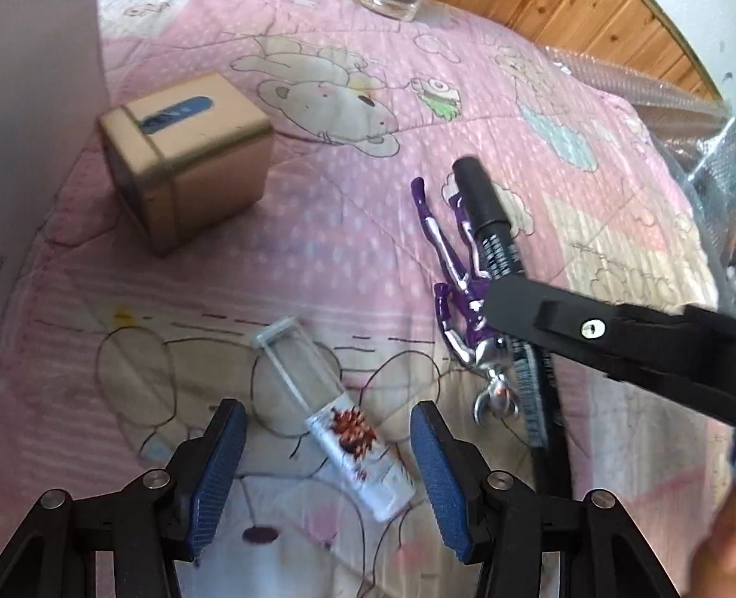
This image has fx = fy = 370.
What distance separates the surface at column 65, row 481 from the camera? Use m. Roughly 0.082m.
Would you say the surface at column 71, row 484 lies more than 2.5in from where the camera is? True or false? True.
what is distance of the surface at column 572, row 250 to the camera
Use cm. It's 22.6cm away.
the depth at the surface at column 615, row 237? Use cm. The depth is 26.6cm.
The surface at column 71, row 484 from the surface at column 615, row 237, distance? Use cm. Just about 38.4cm.
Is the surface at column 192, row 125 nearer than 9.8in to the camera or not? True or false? True.
